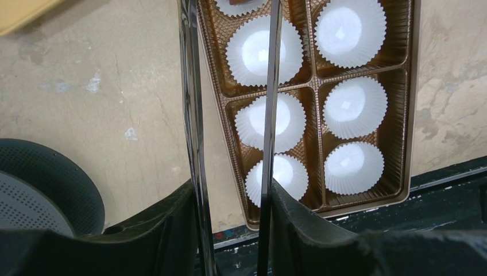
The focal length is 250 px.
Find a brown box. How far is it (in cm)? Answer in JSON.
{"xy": [391, 67], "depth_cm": 24.7}
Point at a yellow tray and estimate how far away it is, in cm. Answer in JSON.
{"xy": [19, 11], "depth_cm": 24.0}
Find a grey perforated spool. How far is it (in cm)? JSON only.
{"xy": [29, 212], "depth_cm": 26.4}
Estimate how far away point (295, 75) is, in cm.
25.6
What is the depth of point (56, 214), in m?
0.267
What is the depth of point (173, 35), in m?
0.271
